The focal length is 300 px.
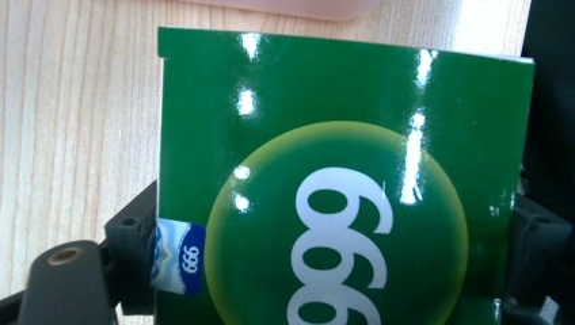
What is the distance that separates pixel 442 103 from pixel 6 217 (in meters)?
0.177

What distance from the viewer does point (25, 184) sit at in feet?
0.426

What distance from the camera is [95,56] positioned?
12.6 centimetres

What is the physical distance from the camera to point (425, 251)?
0.068 m

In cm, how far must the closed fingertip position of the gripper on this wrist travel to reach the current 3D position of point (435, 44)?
8.4

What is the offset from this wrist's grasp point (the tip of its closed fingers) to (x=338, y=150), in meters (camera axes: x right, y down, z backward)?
(0.002, -0.010, 0.048)

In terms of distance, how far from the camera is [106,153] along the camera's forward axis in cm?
13.0

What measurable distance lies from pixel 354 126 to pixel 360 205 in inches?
0.70

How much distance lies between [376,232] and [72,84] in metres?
0.138

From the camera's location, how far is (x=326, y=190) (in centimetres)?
6.6

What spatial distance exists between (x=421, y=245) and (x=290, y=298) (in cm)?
3.3

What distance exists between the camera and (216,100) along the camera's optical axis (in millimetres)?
65

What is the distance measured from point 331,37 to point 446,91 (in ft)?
0.256

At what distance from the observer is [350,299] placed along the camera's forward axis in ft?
0.226

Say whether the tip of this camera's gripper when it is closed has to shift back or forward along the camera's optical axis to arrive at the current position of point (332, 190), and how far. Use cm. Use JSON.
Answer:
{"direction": "back", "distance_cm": 4.7}

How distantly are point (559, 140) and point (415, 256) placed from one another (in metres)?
0.153

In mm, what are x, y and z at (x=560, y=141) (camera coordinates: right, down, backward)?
(149, -12, -159)

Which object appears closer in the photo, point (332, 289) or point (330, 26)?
point (332, 289)

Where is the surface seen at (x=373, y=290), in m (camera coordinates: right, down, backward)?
(0.020, 0.030, -0.069)

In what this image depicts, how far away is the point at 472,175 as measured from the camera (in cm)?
6.7

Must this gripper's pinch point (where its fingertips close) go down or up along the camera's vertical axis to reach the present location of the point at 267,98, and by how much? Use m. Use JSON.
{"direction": "up", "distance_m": 0.022}

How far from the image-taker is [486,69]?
6.3 centimetres

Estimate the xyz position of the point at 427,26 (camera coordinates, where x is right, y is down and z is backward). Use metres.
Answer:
(0.062, -0.060, -0.129)

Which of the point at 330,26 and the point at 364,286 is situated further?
the point at 330,26

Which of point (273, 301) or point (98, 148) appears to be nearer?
point (273, 301)
